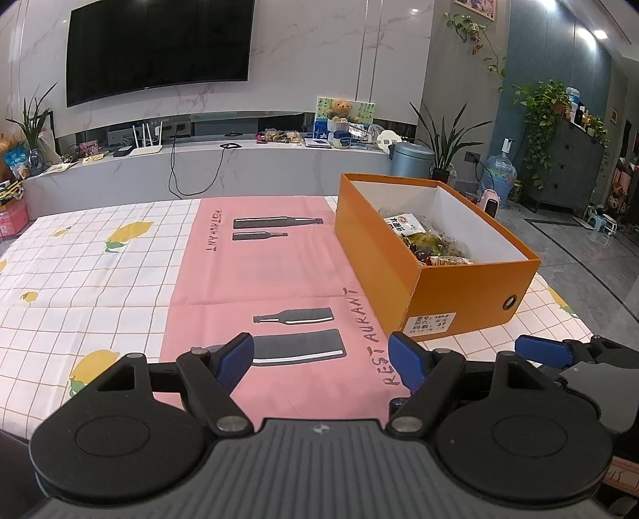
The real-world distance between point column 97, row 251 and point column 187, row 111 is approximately 1.5 meters.
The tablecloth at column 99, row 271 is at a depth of 0.4 meters.
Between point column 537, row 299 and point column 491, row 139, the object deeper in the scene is point column 491, row 139.
